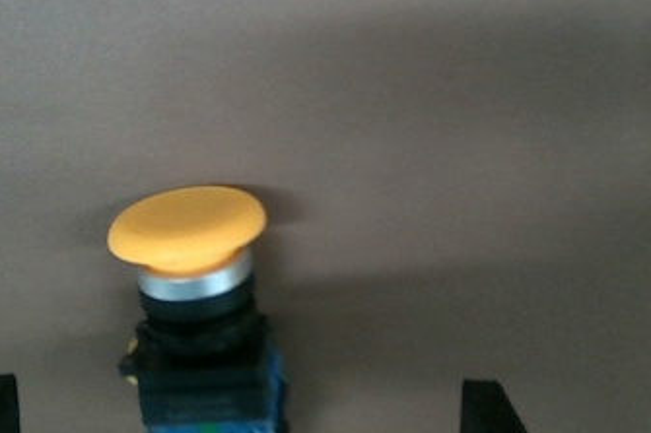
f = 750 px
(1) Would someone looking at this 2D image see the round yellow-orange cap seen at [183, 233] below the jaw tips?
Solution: No.
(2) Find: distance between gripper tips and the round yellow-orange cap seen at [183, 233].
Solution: Around 41 mm to the round yellow-orange cap seen at [183, 233].
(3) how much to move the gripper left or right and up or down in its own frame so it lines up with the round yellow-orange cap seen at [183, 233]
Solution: To center the round yellow-orange cap seen at [183, 233] on the tool axis, the gripper moves 16 mm left and 32 mm up.
